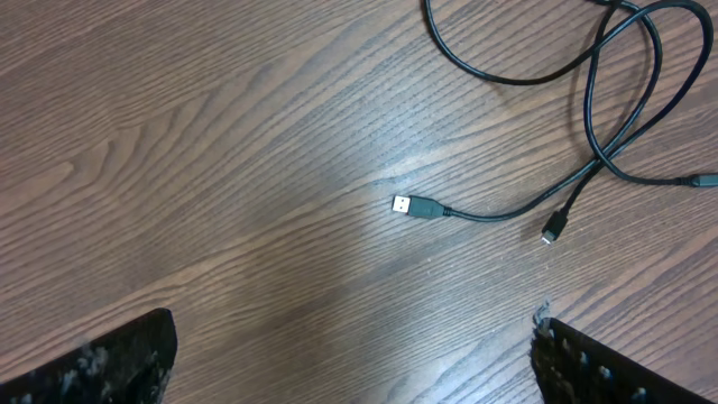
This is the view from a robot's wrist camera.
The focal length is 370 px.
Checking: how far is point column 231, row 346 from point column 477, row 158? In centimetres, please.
Straight line: 25.8 cm.
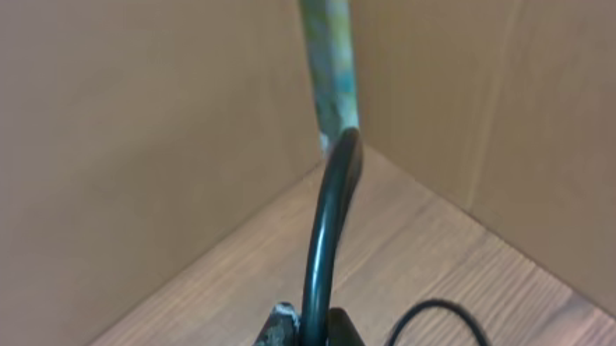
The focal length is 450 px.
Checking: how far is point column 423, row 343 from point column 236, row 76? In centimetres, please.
Straight line: 37.7 cm.
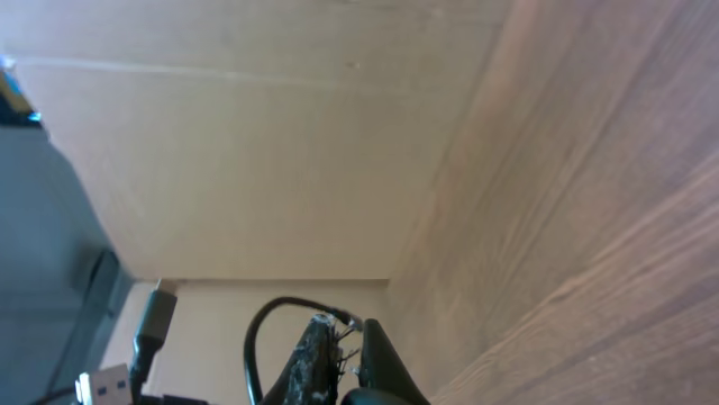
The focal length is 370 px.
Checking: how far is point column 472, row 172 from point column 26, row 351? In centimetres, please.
Straight line: 336.2 cm.
